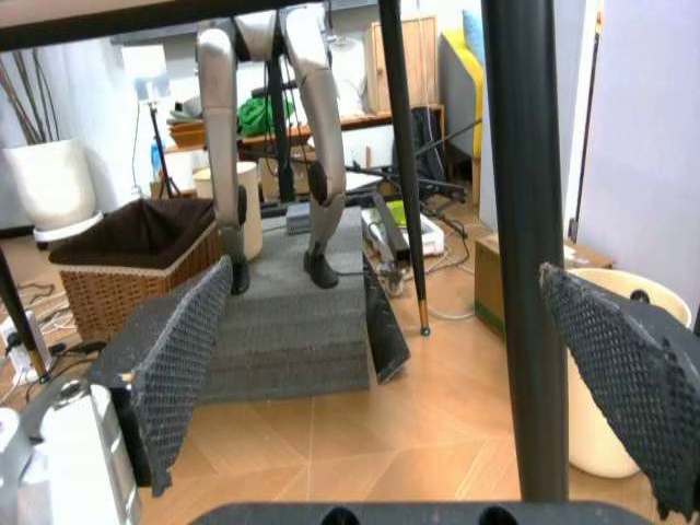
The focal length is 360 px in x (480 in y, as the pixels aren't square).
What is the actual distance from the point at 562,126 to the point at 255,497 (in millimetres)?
1075

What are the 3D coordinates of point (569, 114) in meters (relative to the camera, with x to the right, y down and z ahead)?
(0.610, -0.312, 0.968)

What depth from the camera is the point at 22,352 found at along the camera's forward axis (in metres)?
1.12

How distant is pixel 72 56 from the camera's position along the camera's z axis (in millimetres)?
2323

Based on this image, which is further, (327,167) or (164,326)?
(327,167)

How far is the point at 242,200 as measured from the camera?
40.35 inches

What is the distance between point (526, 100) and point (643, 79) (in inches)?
30.11

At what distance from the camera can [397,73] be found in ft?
2.81

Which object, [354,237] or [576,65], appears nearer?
[576,65]

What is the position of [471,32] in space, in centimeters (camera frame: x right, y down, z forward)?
(70.3, -98.8, 199.1)

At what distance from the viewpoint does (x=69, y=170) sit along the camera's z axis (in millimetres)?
2207

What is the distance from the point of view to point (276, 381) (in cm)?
95.0

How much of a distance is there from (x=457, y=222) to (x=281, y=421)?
1258mm

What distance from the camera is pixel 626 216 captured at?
85.3 cm

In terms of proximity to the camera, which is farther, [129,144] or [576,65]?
[129,144]

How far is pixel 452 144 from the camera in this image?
6.931 ft

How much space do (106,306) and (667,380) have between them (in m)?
1.15

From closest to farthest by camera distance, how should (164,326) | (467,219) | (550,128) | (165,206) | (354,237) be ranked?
(164,326)
(550,128)
(165,206)
(354,237)
(467,219)

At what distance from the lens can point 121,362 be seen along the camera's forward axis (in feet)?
0.25

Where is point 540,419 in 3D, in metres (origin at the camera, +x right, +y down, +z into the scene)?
(0.179, 0.107, 0.326)

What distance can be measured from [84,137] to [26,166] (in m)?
0.45

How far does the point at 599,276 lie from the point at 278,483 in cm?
76.6

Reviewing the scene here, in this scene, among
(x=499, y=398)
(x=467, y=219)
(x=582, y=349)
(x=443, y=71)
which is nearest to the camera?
(x=582, y=349)
